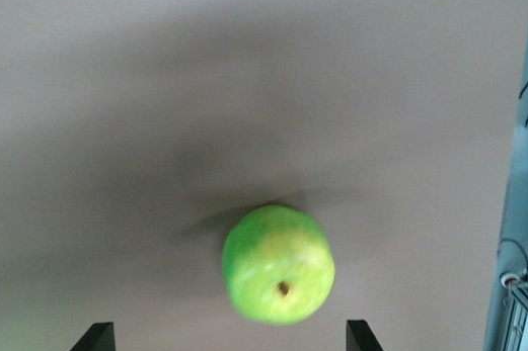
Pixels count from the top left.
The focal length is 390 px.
* **the apple at [278, 259] approach depth from the jaw tips:** 93 mm
* **sideways move to the apple at [278, 259]:** right 26 mm
